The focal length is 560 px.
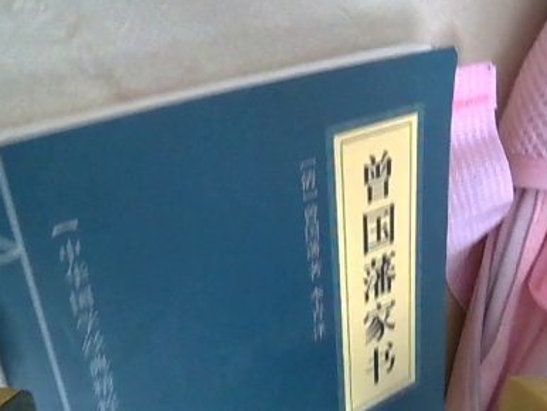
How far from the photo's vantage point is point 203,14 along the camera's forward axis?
0.120 meters

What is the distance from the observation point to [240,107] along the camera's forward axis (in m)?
0.116

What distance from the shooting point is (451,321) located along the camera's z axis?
214mm

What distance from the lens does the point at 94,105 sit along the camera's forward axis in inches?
4.30

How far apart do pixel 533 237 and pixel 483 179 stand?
0.033m

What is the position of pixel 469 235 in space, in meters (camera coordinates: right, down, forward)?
(0.067, 0.010, 0.192)

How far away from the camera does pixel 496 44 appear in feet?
0.644

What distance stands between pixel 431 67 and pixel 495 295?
0.313 feet

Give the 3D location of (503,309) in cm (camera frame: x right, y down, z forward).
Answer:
(8.4, 3.8, 20.4)

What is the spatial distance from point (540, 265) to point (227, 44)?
14.3 centimetres

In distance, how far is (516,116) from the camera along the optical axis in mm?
192

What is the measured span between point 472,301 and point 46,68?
17.1cm

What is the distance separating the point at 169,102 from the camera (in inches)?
4.23

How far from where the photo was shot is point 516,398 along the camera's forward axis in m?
0.088

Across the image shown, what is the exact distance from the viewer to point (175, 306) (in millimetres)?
117

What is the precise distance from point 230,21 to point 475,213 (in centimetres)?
10.7

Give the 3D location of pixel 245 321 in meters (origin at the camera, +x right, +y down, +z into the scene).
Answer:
(-0.007, 0.027, 0.131)
